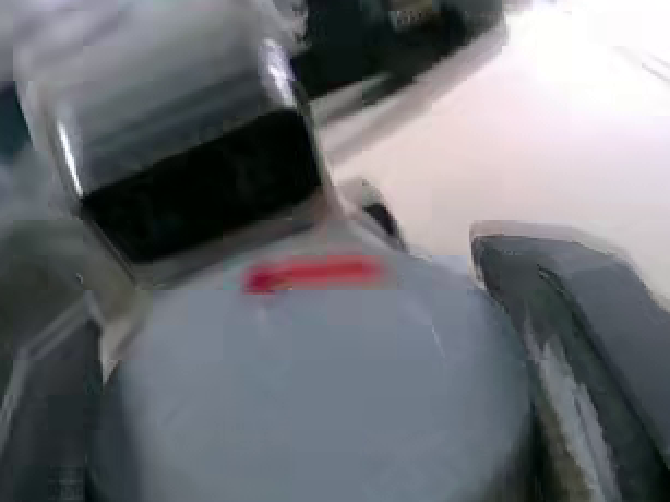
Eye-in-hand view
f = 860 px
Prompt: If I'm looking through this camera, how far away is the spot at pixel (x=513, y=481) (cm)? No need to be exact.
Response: 8

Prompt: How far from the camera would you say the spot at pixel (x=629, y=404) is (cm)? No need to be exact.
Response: 7

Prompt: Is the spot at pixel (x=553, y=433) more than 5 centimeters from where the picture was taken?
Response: yes

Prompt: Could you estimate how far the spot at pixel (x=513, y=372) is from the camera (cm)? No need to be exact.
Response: 8

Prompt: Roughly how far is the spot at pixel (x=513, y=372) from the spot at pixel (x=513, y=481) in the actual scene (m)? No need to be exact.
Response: 0.01

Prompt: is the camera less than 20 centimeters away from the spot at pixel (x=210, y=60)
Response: yes

